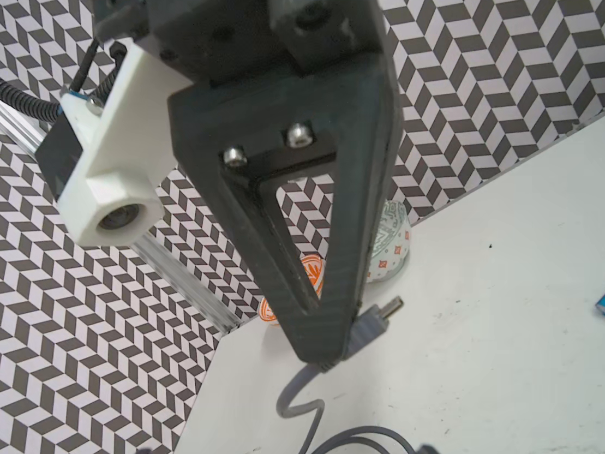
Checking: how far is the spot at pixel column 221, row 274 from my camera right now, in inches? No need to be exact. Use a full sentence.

The spot at pixel column 221, row 274 lies at roughly 27 in from the camera.

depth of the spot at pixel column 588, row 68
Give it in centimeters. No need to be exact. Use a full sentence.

Measured from the camera, the spot at pixel column 588, row 68 is 47 cm away.

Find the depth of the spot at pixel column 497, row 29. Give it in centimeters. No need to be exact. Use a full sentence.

Relative to the camera, the spot at pixel column 497, row 29 sits at a depth of 46 cm.

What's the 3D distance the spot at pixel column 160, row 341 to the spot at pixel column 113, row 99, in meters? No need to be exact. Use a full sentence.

The segment joining the spot at pixel column 160, row 341 and the spot at pixel column 113, row 99 has a length of 0.54 m.

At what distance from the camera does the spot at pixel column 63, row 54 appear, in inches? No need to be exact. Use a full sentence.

The spot at pixel column 63, row 54 is at a depth of 20 in.

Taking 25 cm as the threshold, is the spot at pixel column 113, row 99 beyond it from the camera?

no

